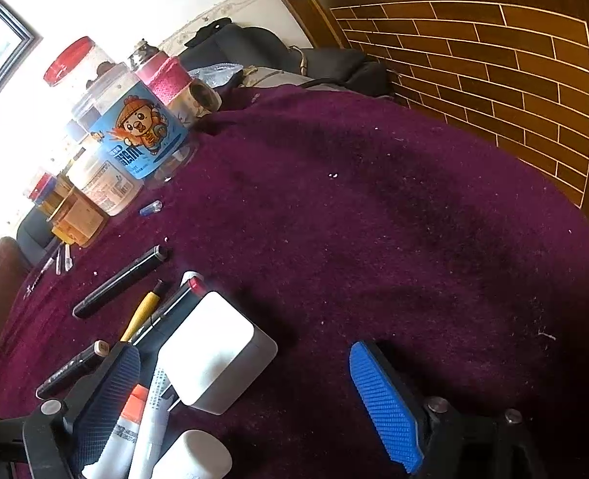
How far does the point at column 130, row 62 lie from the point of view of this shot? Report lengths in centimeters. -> 39.2 centimeters
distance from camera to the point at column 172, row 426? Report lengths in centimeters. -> 13.3 centimeters
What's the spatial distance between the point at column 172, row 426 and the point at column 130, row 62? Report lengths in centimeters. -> 53.1 centimeters
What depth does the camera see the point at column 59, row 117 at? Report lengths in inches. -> 46.2 inches
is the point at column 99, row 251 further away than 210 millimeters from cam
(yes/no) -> yes
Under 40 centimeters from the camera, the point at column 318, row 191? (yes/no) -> yes
